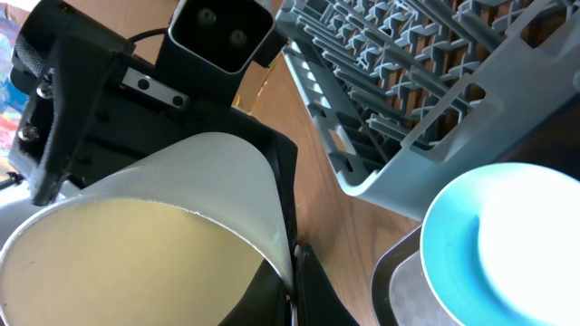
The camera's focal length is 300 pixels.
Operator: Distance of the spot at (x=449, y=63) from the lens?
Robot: The depth is 314 millimetres.
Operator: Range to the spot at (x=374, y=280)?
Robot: About 318 millimetres from the camera.
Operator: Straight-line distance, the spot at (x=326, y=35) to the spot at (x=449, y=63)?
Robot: I'd say 272 millimetres.
